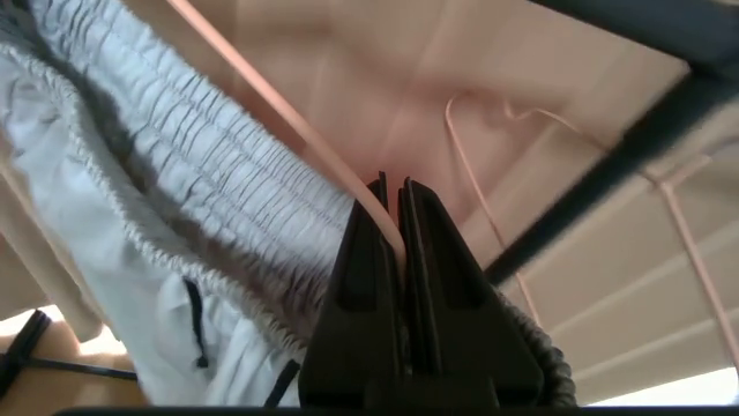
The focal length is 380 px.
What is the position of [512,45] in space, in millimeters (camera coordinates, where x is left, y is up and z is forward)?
(-120, 135, 309)

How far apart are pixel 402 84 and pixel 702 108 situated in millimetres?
242

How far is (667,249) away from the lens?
55.8 cm

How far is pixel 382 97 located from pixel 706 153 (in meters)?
0.384

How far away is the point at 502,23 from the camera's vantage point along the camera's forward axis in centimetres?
29.5

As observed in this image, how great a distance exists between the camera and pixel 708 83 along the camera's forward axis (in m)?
0.133

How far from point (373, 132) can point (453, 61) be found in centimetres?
10.7

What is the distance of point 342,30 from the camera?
1.024 ft

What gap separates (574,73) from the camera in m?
0.323

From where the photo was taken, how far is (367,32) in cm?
31.2

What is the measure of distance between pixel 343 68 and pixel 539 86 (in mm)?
177

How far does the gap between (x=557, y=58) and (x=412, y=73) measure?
4.76 inches

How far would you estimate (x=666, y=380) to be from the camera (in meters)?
0.876

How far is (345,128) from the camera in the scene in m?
0.392

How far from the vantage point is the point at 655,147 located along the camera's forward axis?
150 mm

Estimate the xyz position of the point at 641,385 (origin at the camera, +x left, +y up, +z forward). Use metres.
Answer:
(-0.678, -0.433, 0.923)

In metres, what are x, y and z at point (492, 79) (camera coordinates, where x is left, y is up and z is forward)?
(-0.112, 0.116, 0.334)

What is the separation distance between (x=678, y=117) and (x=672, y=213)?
1.532 feet
